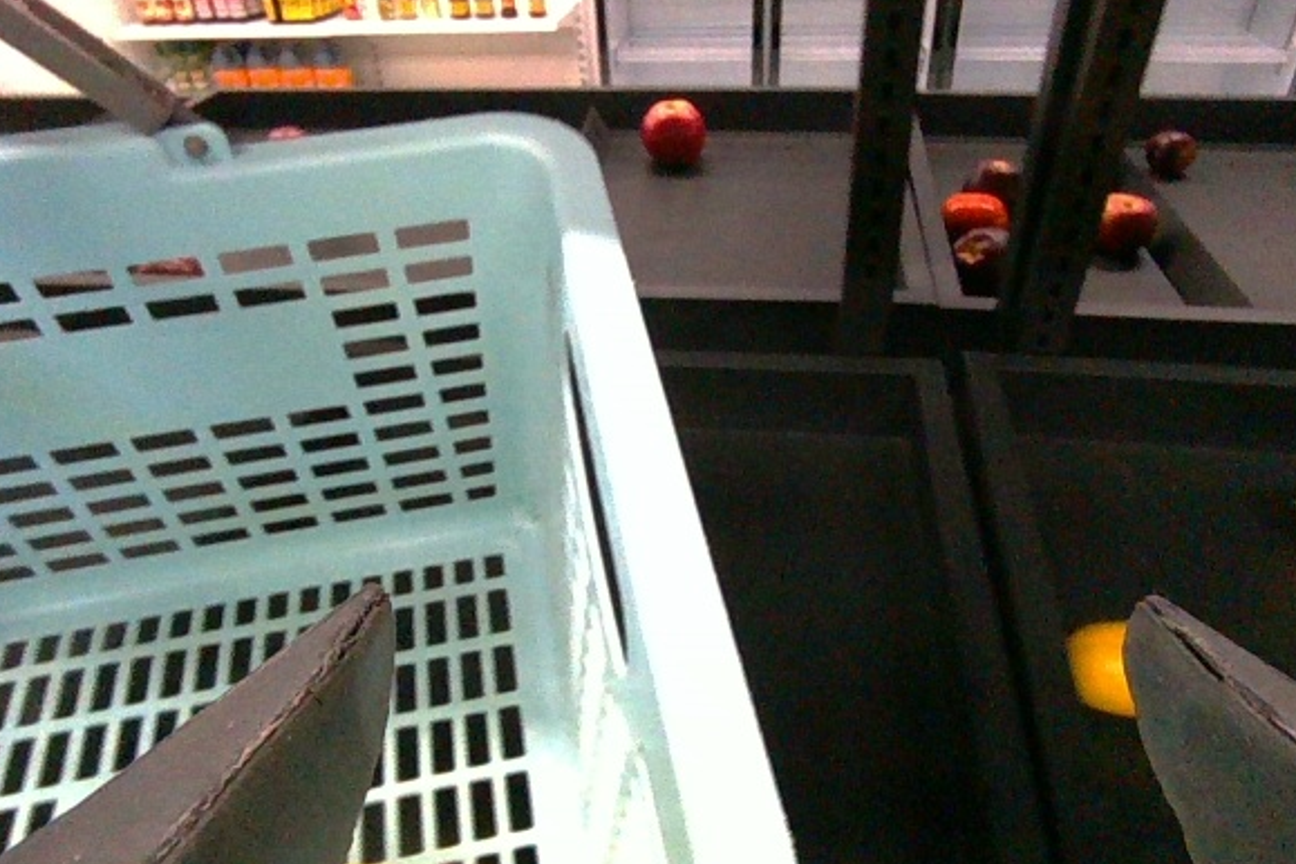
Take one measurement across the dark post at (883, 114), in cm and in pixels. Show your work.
True span ≈ 4.8 cm
Edges: (855, 112), (913, 117)
Apparent span = √((913 − 855)² + (117 − 112)²) = 58 px
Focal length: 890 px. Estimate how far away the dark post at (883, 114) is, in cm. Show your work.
Distance from the camera = focal length × true span ÷ apparent span = 890 × 4.8 ÷ 58 = 73.7 cm
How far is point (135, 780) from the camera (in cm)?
6.9
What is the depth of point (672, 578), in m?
0.19
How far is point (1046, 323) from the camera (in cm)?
78.8
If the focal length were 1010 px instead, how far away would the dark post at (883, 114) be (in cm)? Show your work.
Distance from the camera = focal length × true span ÷ apparent span = 1010 × 4.8 ÷ 58 = 83.6 cm
